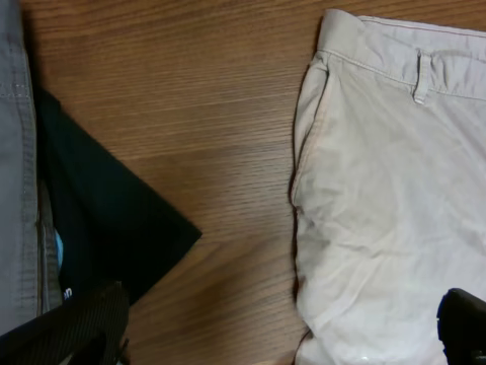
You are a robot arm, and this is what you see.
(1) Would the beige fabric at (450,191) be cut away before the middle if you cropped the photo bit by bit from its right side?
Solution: yes
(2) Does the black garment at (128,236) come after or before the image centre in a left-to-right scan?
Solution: before
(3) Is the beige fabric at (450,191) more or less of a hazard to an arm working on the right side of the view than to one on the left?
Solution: more
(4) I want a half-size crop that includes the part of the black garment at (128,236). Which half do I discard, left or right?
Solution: right
